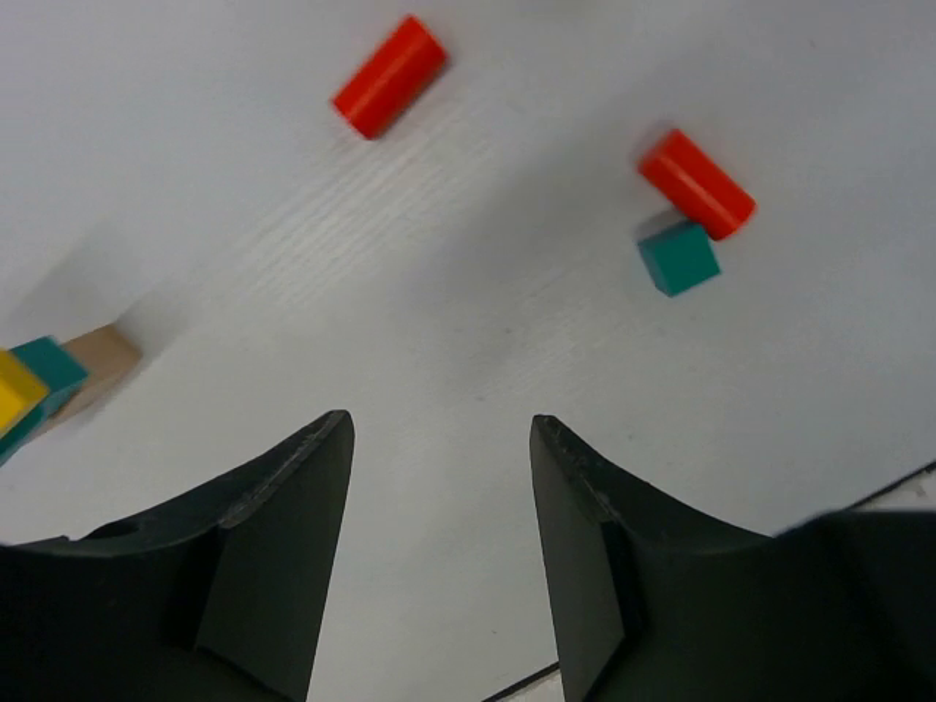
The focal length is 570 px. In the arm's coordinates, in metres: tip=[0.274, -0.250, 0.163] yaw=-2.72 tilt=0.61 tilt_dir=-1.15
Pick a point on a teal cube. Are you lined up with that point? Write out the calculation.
Teal cube: at (677, 255)
Going straight down, the gripper lands at: (453, 316)
Gap right in the picture ≈ 0.099 m
Gap up in the picture ≈ 0.033 m
Picture right, in the arm's axes = (cos(yaw), sin(yaw)) = (cos(-2.72), sin(-2.72)) = (-0.912, -0.409)
Picture up, in the arm's axes = (-sin(yaw), cos(yaw)) = (0.409, -0.912)
Move = gap right * picture right + gap up * picture up = 0.099 * (-0.912, -0.409) + 0.033 * (0.409, -0.912) = (-0.077, -0.071) m
Goal = tip + move = (0.274, -0.250) + (-0.077, -0.071) = (0.197, -0.321) m
Length of the move = sqrt((-0.077)^2 + (-0.071)^2) = 0.105 m
Lined up (within 0.02 m)? 0.105 >= 0.02, so no
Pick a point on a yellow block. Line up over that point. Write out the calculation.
Yellow block: at (24, 391)
Going straight down, the gripper lands at: (453, 316)
Gap right in the picture ≈ -0.167 m
Gap up in the picture ≈ -0.015 m
Picture right, in the arm's axes = (cos(yaw), sin(yaw)) = (cos(-2.72), sin(-2.72)) = (-0.912, -0.409)
Picture up, in the arm's axes = (-sin(yaw), cos(yaw)) = (0.409, -0.912)
Move = gap right * picture right + gap up * picture up = -0.167 * (-0.912, -0.409) + (-0.015) * (0.409, -0.912) = (0.146, 0.082) m
Goal = tip + move = (0.274, -0.250) + (0.146, 0.082) = (0.420, -0.168) m
Length of the move = sqrt(0.146^2 + 0.082^2) = 0.167 m
Lined up already (within 0.02 m)? 0.167 >= 0.02, so no
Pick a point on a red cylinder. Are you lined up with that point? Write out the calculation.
Red cylinder: at (411, 57)
Going straight down, the gripper lands at: (453, 316)
Gap right in the picture ≈ -0.015 m
Gap up in the picture ≈ 0.112 m
Picture right, in the arm's axes = (cos(yaw), sin(yaw)) = (cos(-2.72), sin(-2.72)) = (-0.912, -0.409)
Picture up, in the arm's axes = (-sin(yaw), cos(yaw)) = (0.409, -0.912)
Move = gap right * picture right + gap up * picture up = -0.015 * (-0.912, -0.409) + 0.112 * (0.409, -0.912) = (0.059, -0.096) m
Goal = tip + move = (0.274, -0.250) + (0.059, -0.096) = (0.333, -0.346) m
Length of the move = sqrt(0.059^2 + (-0.096)^2) = 0.113 m
Lined up (within 0.02 m)? 0.113 >= 0.02, so no
